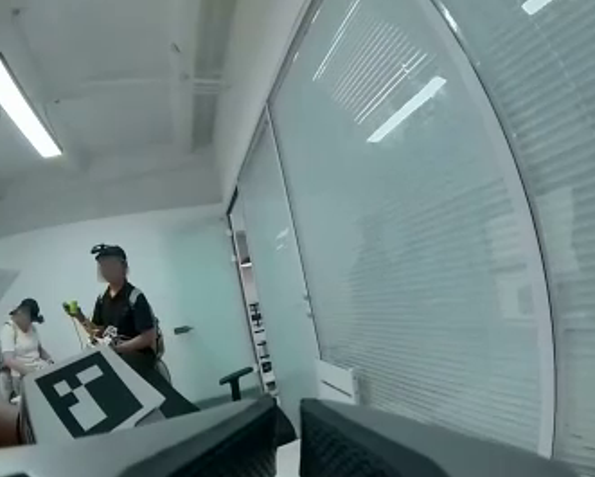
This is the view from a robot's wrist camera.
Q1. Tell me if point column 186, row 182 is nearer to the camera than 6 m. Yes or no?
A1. Yes

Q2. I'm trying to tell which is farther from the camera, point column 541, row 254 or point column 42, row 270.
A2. point column 42, row 270

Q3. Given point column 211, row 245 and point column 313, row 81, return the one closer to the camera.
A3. point column 313, row 81

